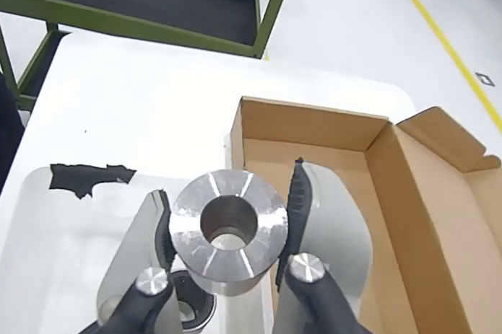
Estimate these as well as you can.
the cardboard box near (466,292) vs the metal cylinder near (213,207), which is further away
The cardboard box.
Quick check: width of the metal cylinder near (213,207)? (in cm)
Approximately 3.7 centimeters.
